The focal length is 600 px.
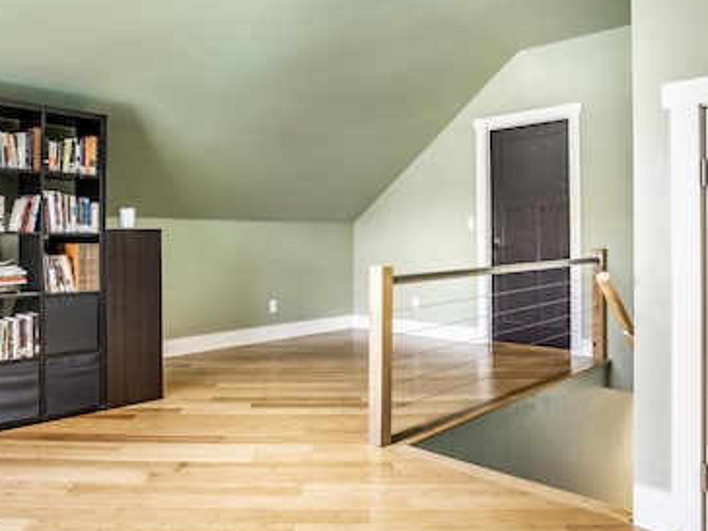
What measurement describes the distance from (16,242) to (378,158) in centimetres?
325

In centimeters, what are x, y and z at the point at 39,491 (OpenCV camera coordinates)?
(-133, 95, 250)

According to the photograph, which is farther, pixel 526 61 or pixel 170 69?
pixel 526 61

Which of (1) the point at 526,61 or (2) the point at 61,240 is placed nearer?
(2) the point at 61,240

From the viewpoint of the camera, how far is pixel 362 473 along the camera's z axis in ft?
8.99

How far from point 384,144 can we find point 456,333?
76.2 inches

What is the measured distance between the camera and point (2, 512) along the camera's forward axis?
7.54 feet

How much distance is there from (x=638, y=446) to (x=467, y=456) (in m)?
1.36

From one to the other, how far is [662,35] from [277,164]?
3423 millimetres

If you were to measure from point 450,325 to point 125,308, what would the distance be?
322 centimetres

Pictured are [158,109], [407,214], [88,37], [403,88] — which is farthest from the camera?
[407,214]

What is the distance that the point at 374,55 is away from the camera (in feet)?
14.7

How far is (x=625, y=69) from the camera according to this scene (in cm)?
474

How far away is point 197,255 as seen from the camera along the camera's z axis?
529 centimetres

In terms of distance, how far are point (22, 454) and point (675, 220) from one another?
10.1ft

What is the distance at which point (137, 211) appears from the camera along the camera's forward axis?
474cm

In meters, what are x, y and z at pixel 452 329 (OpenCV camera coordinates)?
(0.94, 0.61, 5.86)

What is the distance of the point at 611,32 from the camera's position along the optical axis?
479 centimetres

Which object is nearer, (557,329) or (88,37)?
(88,37)

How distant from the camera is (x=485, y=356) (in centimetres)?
507

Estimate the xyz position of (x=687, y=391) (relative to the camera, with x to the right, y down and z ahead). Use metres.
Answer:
(1.20, 0.45, 2.22)

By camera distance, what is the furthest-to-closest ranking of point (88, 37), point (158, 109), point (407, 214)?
point (407, 214)
point (158, 109)
point (88, 37)

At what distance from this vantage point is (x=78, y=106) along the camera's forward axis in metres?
3.72
